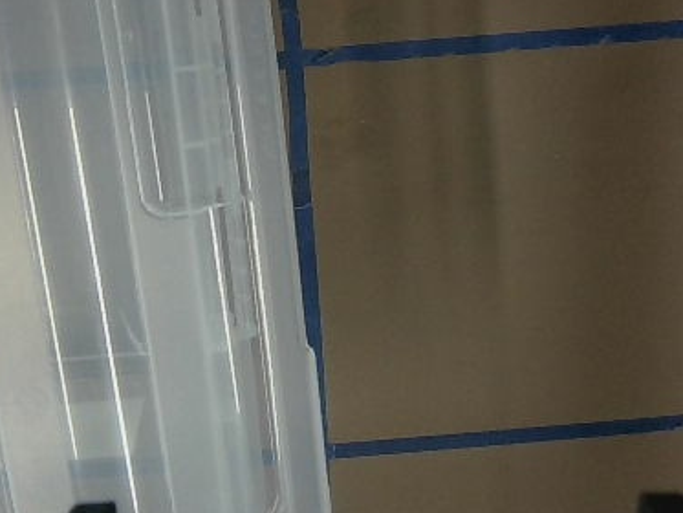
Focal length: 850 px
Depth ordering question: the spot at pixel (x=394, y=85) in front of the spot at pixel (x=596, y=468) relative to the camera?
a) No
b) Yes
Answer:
b)
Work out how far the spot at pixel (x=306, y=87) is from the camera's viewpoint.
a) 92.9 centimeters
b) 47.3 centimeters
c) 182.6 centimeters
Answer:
b)
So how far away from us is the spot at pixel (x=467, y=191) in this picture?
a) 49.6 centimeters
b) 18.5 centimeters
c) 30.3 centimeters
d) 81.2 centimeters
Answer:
a)
